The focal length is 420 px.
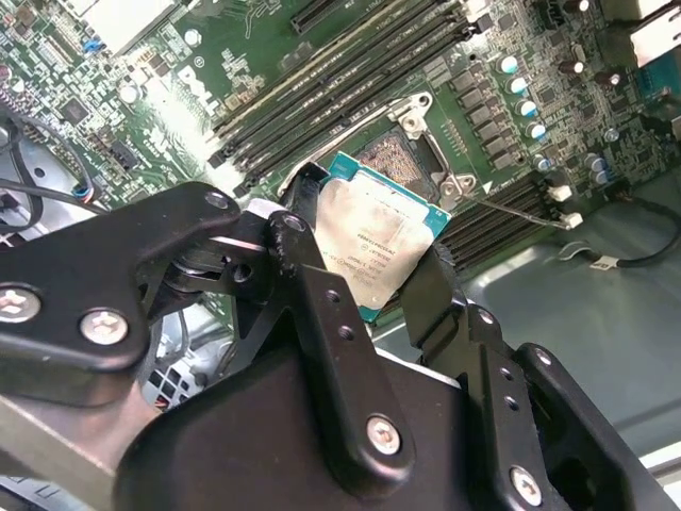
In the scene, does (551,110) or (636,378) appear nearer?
(636,378)

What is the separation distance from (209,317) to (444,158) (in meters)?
0.20

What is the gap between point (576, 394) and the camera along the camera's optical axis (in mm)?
106

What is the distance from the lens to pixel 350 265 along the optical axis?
15.1 centimetres

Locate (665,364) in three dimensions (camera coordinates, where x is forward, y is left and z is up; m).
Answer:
(0.174, -0.137, -0.047)

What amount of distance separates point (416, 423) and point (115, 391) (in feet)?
0.17

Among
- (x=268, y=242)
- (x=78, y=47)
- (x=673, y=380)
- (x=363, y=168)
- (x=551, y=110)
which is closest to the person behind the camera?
(x=268, y=242)

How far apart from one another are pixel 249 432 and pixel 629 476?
80mm

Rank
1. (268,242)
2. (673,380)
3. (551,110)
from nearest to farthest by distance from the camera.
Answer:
(268,242) → (673,380) → (551,110)

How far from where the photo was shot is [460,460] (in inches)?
2.99

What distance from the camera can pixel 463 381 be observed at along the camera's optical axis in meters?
0.10

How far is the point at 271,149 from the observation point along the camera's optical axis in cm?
23.9

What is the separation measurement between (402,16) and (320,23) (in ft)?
0.14

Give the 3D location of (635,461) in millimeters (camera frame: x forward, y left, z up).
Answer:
(92, -65, -46)

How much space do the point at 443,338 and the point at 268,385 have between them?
0.235 feet

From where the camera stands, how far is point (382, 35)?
21.4 centimetres

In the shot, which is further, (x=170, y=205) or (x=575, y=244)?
(x=575, y=244)

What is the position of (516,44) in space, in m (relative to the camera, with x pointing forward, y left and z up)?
(0.219, -0.093, 0.109)

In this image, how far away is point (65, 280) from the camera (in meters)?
0.07

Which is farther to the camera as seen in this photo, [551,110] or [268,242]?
[551,110]

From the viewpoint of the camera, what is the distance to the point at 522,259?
0.28 m

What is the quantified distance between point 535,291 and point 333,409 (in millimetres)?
221

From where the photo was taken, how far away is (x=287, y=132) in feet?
0.77
